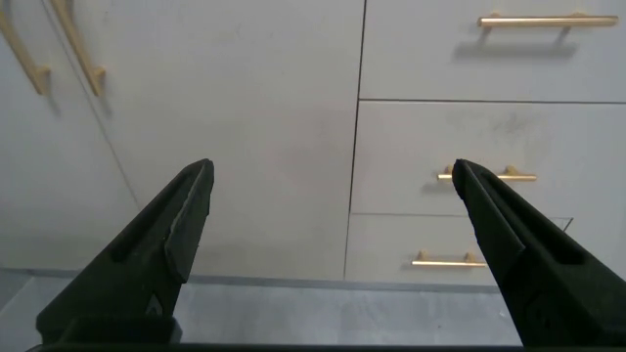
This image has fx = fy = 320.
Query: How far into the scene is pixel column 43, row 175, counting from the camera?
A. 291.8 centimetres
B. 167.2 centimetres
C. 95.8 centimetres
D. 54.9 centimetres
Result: D.
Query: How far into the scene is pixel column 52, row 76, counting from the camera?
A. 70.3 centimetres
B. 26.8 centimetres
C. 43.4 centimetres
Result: C.
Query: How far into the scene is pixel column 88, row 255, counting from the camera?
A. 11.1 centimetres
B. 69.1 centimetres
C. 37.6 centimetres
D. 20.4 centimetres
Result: B.
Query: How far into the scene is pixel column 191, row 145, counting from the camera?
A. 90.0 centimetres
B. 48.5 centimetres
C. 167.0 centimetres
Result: B.
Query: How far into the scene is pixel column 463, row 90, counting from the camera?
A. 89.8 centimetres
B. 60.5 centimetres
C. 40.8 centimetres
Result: C.
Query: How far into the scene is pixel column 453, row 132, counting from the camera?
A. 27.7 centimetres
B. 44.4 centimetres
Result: B.
